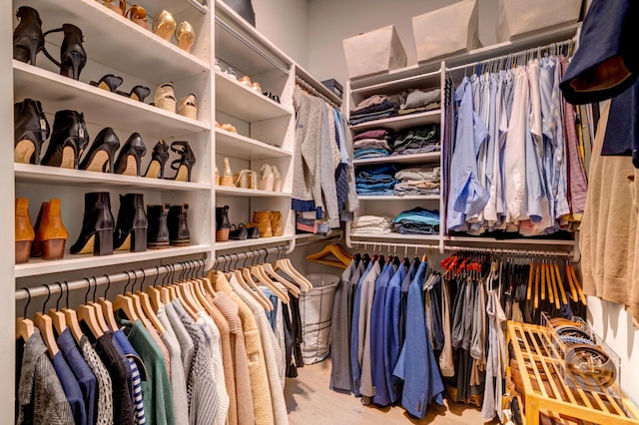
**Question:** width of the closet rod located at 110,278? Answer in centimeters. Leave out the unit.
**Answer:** 2.9

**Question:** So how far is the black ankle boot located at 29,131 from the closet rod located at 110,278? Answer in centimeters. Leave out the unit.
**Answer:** 53.5

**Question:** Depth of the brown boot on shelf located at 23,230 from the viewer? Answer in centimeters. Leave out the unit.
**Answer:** 104.8

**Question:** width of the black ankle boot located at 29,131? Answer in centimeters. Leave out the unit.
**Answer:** 10.3

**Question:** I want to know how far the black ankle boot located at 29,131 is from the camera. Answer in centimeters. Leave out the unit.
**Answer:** 102.7

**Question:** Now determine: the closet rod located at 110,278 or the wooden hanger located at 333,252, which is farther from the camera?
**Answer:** wooden hanger

